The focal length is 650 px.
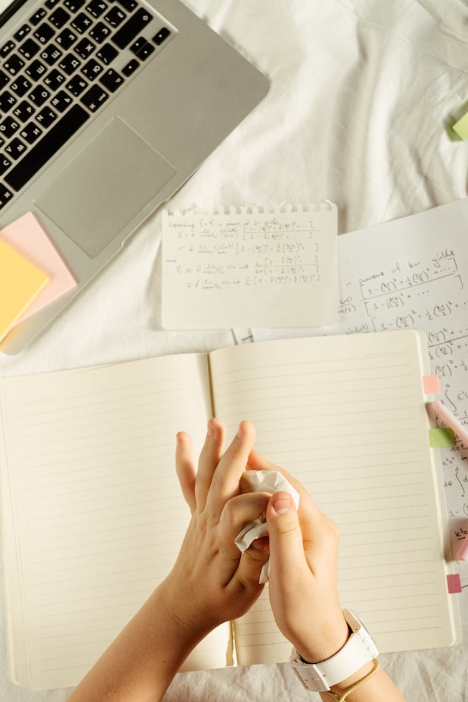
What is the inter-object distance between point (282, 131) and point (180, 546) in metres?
0.42

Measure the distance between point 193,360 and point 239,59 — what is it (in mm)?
301

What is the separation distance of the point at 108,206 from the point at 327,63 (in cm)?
27

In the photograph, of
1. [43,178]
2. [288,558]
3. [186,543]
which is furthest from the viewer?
[43,178]

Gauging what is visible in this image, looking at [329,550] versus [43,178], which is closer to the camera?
[329,550]

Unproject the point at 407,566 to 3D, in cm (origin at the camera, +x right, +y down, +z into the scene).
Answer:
(16, 20, 59)

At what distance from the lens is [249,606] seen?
0.53 meters

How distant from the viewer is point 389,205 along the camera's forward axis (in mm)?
652

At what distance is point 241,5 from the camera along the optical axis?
0.67 meters

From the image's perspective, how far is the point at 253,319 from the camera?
0.64 m

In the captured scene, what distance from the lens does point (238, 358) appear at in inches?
24.1

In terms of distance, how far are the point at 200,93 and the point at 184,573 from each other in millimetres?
446

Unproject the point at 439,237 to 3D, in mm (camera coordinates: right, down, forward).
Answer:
(202, -112, 639)

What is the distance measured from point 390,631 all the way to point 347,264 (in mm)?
346

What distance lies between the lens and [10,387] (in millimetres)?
635

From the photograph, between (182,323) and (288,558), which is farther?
(182,323)

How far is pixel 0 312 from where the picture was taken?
619 mm

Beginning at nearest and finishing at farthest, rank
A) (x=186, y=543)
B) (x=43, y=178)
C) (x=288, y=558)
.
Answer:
(x=288, y=558) → (x=186, y=543) → (x=43, y=178)

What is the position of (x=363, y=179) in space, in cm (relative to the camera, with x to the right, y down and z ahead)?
(13, -17, 65)

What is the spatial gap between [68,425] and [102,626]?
19 cm

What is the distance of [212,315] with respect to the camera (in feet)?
2.11

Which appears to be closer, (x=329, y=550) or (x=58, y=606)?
(x=329, y=550)

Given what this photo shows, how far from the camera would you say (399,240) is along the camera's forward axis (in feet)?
2.11
